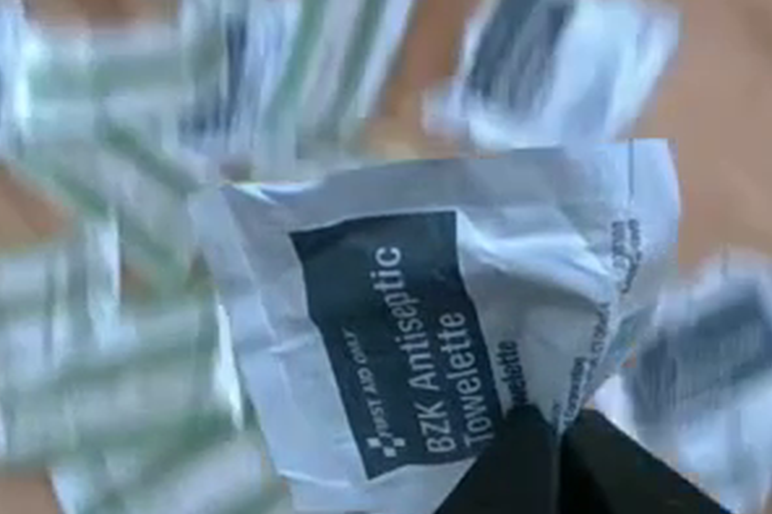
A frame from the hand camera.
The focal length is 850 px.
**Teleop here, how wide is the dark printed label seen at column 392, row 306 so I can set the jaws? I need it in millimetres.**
Around 19 millimetres across.

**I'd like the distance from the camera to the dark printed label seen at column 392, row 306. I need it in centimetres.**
Maybe 10 centimetres.

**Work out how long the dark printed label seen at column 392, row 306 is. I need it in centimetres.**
It comes to about 3 centimetres.

